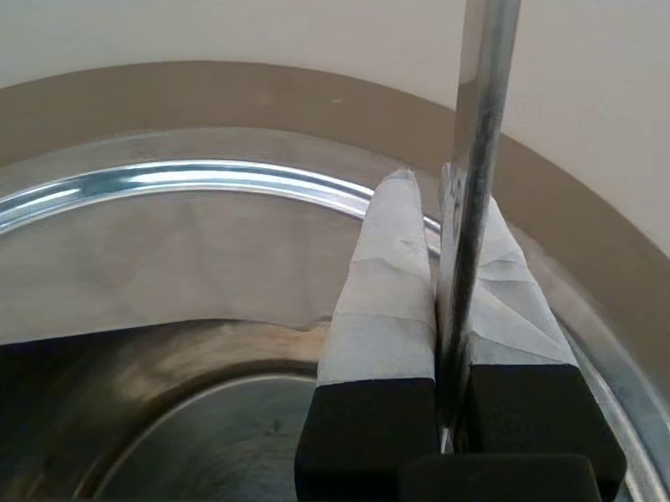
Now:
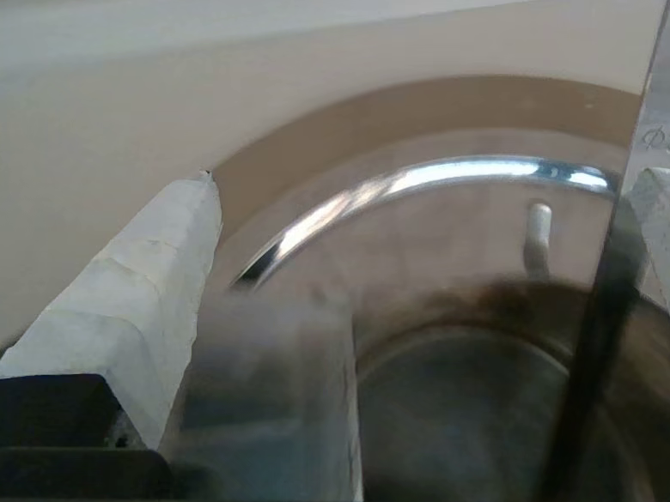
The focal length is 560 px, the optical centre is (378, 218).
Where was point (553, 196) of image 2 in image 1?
[285, 213]
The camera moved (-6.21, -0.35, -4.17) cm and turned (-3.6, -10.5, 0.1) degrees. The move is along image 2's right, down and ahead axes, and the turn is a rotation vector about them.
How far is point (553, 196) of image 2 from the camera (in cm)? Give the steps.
Match in image 1: (285, 213)
Lens distortion: small
With the camera's turn undone = (285, 213) rotated by (3.6, 10.5, -0.1) degrees = (388, 178)
Shift in x = 388 - 553 = -165 px
Pixels from centre = 388 - 378 = 10 px
Depth = (focal length * move right - pixels from centre * move ahead) / shift = (560 * (-6.21) - 10 * (-4.17)) / (-165) = (-3477.6 - (-41.7)) / (-165) = -3435.9 / (-165) = 20.8 cm
